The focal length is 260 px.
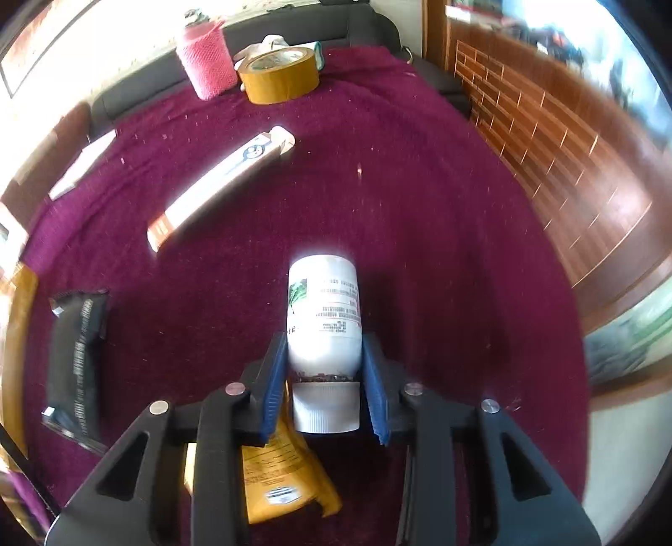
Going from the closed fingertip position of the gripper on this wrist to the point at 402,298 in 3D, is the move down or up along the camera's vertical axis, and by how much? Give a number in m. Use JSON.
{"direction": "up", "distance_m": 0.023}

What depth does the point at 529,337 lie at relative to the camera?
127 millimetres

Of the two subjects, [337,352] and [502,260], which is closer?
[337,352]

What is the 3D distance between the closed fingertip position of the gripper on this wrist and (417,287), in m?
0.070

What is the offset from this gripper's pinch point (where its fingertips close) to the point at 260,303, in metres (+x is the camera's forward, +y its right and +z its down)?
(0.036, -0.043, -0.019)

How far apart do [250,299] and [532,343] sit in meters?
0.193

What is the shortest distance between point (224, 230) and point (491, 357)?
8.36 inches

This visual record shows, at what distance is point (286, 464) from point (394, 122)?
0.303m

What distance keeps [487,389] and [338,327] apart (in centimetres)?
10.1

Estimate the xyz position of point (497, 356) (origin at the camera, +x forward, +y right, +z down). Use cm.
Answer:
(12.8, 10.7, 4.9)

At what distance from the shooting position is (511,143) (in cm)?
58.6

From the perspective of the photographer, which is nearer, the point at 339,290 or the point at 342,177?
the point at 339,290

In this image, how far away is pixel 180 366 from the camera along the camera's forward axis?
0.153 metres

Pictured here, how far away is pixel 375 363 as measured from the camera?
9.5cm

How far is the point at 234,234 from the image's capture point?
19.3cm

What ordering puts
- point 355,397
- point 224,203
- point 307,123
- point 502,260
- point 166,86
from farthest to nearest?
point 166,86, point 307,123, point 224,203, point 502,260, point 355,397

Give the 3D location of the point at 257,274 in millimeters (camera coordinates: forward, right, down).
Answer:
(177, -46, -1)

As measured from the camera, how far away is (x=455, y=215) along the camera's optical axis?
17.5 centimetres

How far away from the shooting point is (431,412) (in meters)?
0.065

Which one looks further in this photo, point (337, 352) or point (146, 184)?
point (146, 184)

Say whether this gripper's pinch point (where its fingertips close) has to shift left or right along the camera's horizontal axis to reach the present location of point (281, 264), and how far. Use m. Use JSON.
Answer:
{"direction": "left", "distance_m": 0.030}

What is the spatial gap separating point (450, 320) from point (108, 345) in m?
0.273

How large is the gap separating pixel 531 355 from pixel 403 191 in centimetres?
15.5

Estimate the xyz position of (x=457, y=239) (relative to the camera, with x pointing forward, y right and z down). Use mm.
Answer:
(167, 95, -27)

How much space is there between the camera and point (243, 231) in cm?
19.3

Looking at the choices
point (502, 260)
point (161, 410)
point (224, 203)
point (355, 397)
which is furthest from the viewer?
point (224, 203)

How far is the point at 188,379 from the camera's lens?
148 millimetres
